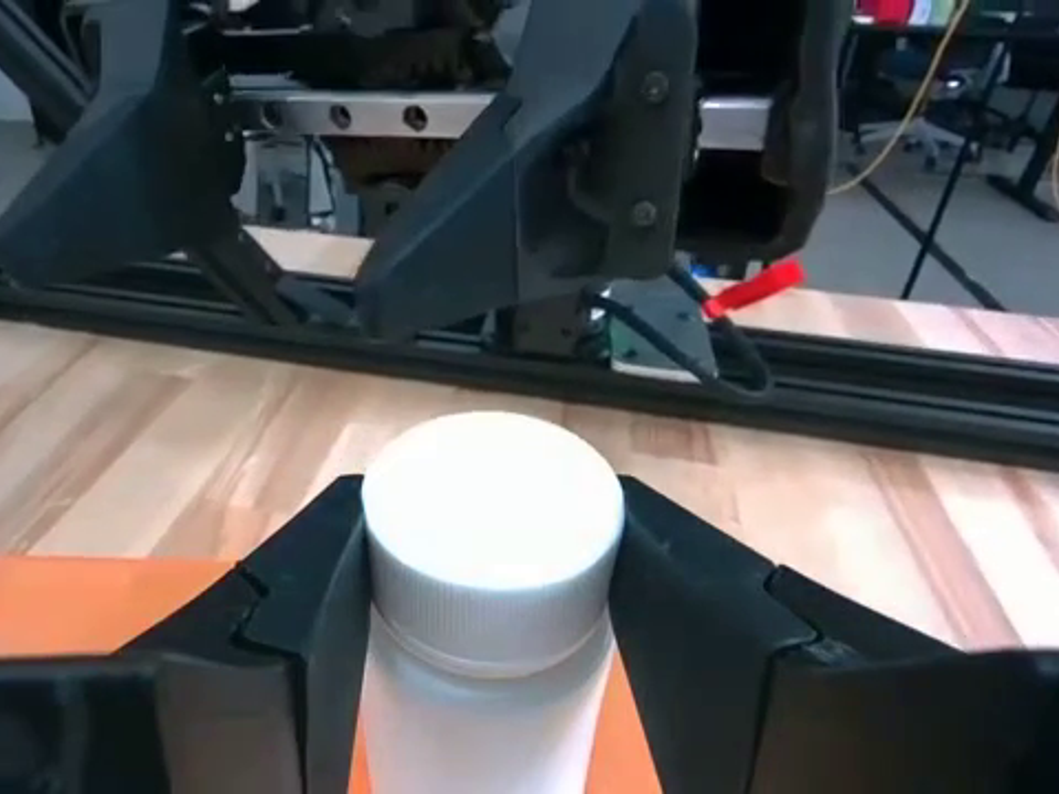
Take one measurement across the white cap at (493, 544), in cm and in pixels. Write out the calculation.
Actual size ≈ 3.8 cm
Opposite edges: (493, 413), (493, 676)
Apparent size = 676 - 413 = 263 px
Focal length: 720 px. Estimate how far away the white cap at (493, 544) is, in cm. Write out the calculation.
Distance from the camera = focal length · actual size / apparent size = 720 · 3.8 / 263 = 10.4 cm
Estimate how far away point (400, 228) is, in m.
0.113
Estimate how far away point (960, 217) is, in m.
3.158
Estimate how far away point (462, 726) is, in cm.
10.0
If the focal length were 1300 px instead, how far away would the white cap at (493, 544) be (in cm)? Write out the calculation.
Distance from the camera = focal length · actual size / apparent size = 1300 · 3.8 / 263 = 18.8 cm
